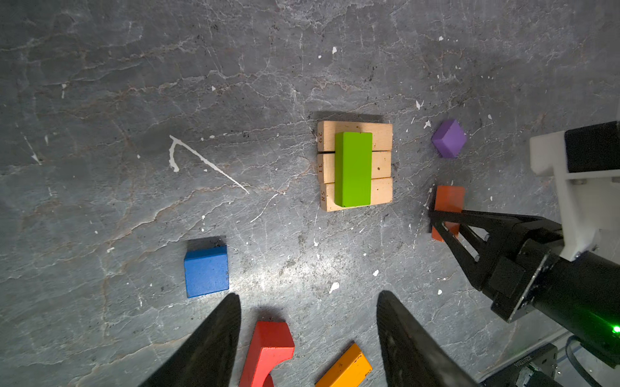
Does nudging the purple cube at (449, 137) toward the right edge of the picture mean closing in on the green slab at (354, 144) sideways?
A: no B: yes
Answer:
A
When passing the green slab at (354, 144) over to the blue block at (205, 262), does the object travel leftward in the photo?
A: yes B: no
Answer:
A
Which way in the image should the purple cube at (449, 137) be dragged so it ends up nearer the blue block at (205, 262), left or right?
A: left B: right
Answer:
A
